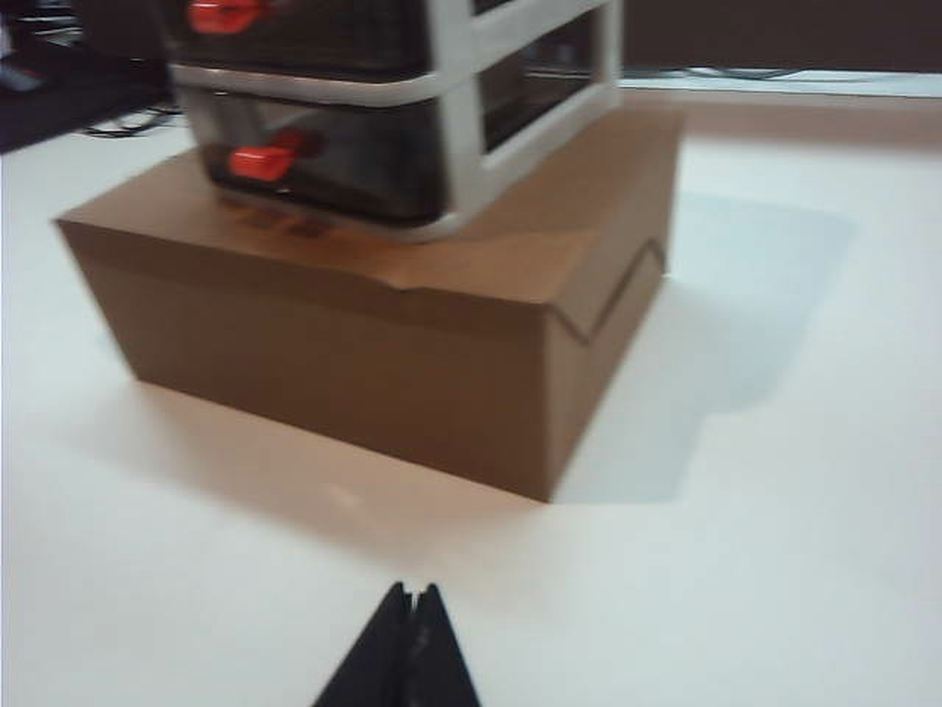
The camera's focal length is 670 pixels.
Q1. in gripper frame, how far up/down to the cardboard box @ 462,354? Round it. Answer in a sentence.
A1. Shift 0.04 m down.

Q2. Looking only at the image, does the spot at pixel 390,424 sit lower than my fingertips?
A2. No.

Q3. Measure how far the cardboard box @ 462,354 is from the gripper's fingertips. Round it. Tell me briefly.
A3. Roughly 0.14 m.

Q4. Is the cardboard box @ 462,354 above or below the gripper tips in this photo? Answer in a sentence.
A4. The cardboard box @ 462,354 appears above the gripper tips in the photo.

